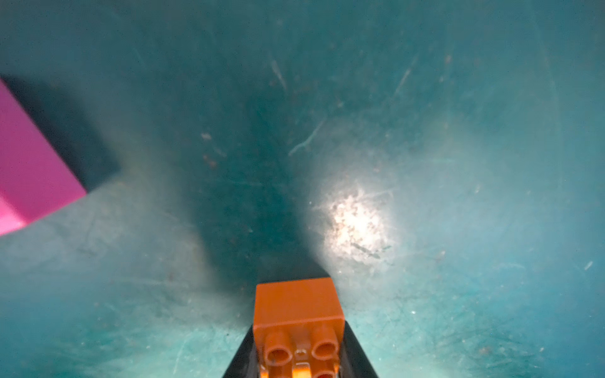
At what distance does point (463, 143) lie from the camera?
68 mm

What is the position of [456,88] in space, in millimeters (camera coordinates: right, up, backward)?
(45, 30, -61)

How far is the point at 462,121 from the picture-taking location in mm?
65

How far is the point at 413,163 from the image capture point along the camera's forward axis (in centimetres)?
7.0

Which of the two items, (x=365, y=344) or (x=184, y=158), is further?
(x=365, y=344)

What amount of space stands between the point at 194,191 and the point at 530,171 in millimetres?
116

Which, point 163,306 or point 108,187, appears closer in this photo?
point 108,187

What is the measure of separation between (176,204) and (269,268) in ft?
0.127

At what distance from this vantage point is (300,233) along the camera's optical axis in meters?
0.076

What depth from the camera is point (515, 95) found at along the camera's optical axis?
0.209 ft

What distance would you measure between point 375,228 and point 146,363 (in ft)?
0.387

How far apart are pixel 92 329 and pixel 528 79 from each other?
0.174 m

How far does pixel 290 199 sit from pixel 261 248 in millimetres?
21

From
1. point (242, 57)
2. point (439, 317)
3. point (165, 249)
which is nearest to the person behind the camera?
point (242, 57)

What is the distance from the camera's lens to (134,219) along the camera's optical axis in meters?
0.067

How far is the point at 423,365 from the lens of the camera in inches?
4.83

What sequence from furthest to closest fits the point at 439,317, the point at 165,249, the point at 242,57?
the point at 439,317 > the point at 165,249 > the point at 242,57

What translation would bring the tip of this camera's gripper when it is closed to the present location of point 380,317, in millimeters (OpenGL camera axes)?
(38, -3, -5)

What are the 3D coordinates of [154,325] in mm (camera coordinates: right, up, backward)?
(-60, -49, -88)

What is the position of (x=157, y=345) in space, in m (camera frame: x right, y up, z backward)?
(-0.063, -0.061, -0.093)

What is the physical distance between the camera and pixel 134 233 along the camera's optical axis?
0.069 m

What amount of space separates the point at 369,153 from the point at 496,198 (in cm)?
5.5

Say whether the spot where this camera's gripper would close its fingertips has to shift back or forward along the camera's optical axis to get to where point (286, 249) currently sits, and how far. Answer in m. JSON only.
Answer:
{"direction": "back", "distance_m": 0.017}

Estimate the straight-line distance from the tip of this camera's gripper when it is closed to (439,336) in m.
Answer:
0.078

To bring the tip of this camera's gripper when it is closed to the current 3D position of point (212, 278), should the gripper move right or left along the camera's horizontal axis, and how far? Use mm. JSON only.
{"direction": "left", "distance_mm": 33}

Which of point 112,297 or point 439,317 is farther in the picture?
point 439,317

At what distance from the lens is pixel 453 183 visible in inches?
2.93
